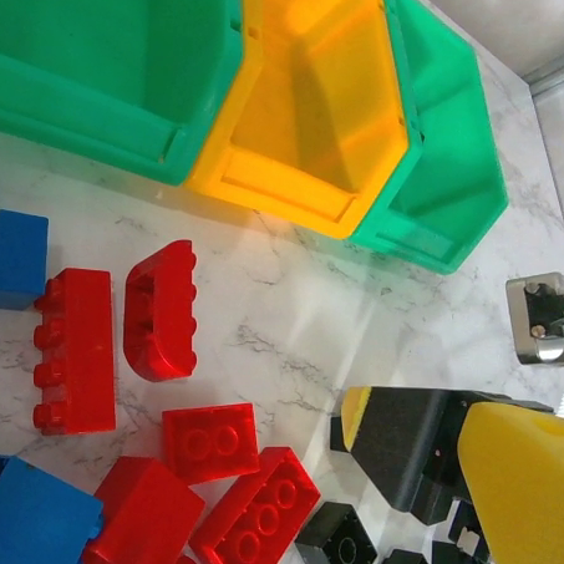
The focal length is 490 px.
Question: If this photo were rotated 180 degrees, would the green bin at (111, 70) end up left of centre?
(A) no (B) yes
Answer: A

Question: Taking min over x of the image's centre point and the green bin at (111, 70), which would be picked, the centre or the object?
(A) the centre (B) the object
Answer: B

